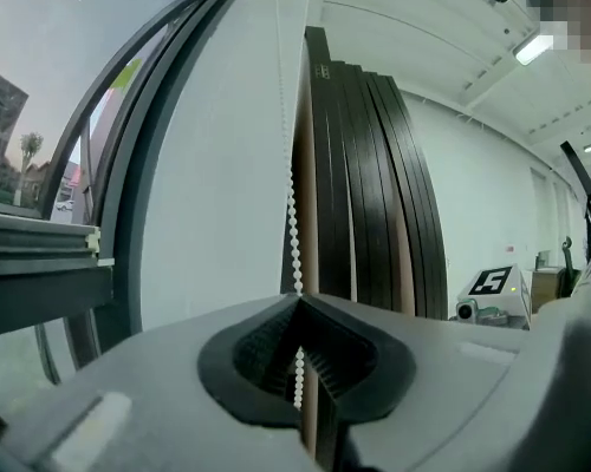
What depth would a depth sensor at the camera report for the surface at <455, 243> (cm)?
138.7 cm
Depth estimate for the surface at <228, 93>, please. Give it in cm.
26.8 cm
The surface at <195, 137>: less than 10 cm from camera?
No
what is distance of the surface at <239, 185> to the camera
Give it in cm.
27.1 cm
Determine whether the surface at <222, 157> is positioned at a distance of less than 10 cm from the camera.
No
From where this photo was taken, how far away is the surface at <154, 90> (cm)?
21.0 cm
What depth would a depth sensor at the camera report for the surface at <251, 149> (cm)?
27.2 cm
